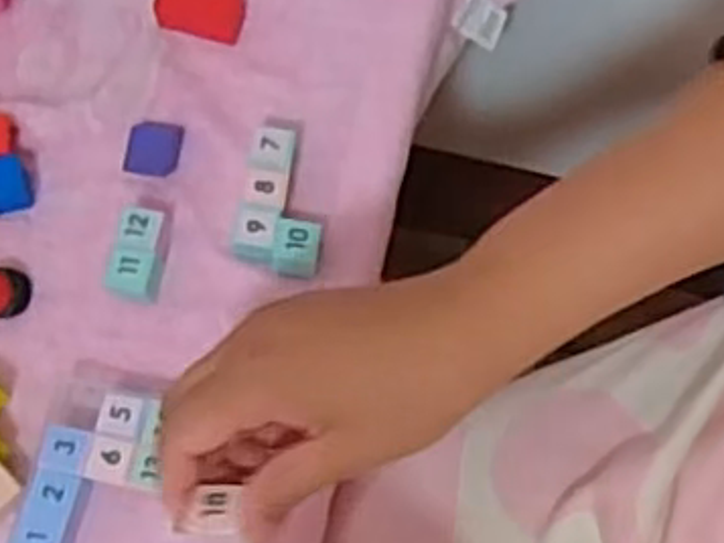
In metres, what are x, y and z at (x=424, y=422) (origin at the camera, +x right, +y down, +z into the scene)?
(0.022, 0.053, 0.407)

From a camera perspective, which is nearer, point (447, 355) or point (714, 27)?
point (447, 355)

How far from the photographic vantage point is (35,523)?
51.6cm

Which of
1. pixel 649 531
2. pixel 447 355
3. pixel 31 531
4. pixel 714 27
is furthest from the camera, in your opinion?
pixel 714 27

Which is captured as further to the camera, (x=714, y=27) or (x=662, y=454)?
(x=714, y=27)

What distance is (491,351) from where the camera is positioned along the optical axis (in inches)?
15.78

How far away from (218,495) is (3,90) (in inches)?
11.26

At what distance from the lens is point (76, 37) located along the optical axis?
630 millimetres

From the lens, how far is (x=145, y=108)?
0.607m

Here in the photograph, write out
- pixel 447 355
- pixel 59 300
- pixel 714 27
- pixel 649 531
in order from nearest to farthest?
1. pixel 447 355
2. pixel 649 531
3. pixel 59 300
4. pixel 714 27

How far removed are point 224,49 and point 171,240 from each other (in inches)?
4.25

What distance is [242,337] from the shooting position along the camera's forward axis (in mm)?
423

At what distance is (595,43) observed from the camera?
0.746 metres

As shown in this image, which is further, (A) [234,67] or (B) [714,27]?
(B) [714,27]

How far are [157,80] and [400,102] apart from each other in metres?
0.124

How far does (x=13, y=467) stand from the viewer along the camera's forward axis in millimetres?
545

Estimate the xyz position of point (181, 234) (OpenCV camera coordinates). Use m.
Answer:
(-0.089, -0.018, 0.581)

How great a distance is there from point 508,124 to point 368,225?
1.087 ft

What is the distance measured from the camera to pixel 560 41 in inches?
29.76

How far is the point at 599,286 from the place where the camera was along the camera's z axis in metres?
0.399

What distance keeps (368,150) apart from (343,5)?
86 millimetres

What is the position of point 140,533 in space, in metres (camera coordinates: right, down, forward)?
(-0.102, 0.122, 0.534)

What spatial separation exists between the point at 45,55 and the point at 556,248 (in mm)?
333
